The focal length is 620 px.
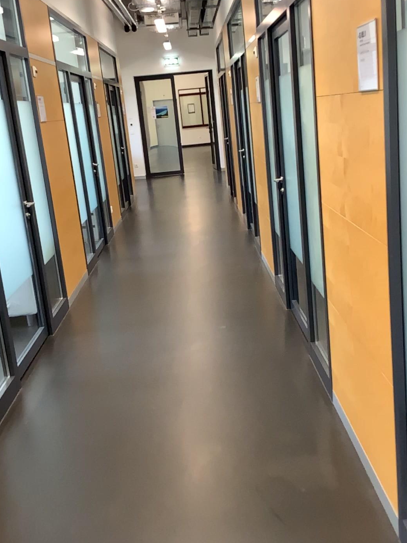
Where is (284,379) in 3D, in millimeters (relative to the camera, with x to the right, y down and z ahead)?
(470, 628, 3622)

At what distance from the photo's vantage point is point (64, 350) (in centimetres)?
436

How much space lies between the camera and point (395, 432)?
228 centimetres

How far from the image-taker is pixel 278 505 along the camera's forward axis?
8.23ft

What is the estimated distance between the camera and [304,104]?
13.0 feet

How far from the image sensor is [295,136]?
410 cm

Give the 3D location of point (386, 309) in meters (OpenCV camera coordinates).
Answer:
(0.63, 0.13, 2.13)

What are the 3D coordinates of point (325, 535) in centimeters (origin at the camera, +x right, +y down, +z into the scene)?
(45, 97, 231)

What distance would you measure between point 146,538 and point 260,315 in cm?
250

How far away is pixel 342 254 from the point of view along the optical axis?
2.65 metres

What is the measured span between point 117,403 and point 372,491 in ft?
5.11

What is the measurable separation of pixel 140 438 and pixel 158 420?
7.0 inches

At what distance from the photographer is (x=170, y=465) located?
288cm

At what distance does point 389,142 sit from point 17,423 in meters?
2.48

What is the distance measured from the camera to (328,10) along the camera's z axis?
2.37 metres

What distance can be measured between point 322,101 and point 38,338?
271 centimetres

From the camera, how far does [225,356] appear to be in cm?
402
